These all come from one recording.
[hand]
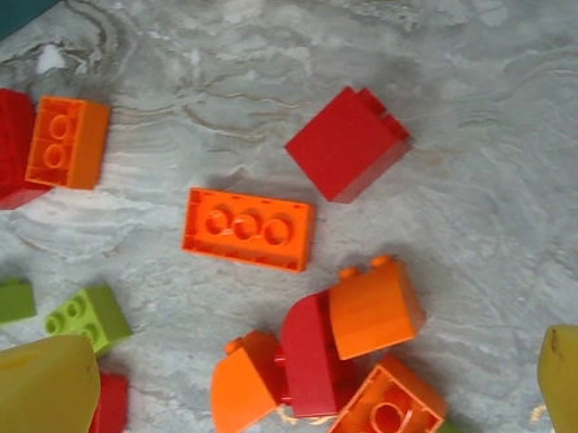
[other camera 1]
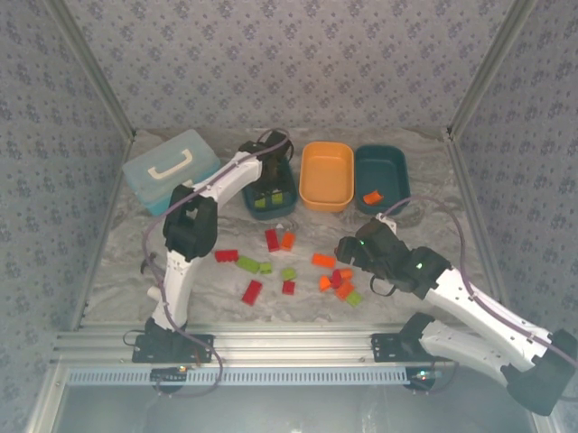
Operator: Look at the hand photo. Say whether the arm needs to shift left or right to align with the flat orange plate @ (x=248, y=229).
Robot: Left.
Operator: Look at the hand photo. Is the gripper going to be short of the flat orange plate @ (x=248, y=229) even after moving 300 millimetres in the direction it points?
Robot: Nope.
